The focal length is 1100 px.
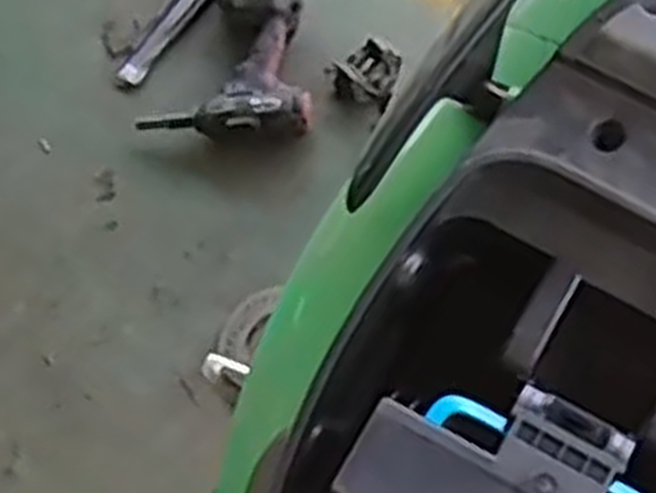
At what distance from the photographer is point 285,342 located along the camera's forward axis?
737 millimetres

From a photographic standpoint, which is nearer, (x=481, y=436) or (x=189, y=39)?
(x=481, y=436)

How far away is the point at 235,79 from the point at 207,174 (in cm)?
13.7

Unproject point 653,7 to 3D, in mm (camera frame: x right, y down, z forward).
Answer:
(203, -149, 679)

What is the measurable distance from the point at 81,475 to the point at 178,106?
52.2 centimetres

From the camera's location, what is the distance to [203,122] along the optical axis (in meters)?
1.55

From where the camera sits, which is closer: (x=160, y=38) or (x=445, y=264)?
(x=445, y=264)

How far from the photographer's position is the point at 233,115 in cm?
153.3

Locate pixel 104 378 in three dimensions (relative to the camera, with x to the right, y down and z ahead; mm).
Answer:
(-299, 178, 1491)

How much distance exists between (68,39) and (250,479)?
3.577ft

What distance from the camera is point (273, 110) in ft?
4.98

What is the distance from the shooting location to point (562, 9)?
74.8 centimetres

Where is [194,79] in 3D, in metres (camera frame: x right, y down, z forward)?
(-0.186, -0.233, 1.583)

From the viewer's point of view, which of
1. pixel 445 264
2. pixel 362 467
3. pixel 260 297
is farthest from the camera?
pixel 260 297

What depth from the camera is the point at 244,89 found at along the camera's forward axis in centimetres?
153.3

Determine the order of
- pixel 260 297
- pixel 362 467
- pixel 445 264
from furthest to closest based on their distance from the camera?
pixel 260 297 > pixel 445 264 > pixel 362 467

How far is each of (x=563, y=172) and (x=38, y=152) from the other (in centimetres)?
108.0

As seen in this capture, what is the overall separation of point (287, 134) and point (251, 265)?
18.8 cm

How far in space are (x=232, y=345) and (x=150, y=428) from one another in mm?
155

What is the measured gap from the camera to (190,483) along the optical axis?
1.43m

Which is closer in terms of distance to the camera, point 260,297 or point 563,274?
point 563,274

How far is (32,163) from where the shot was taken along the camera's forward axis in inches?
63.07

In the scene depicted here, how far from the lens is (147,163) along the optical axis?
156.5 cm
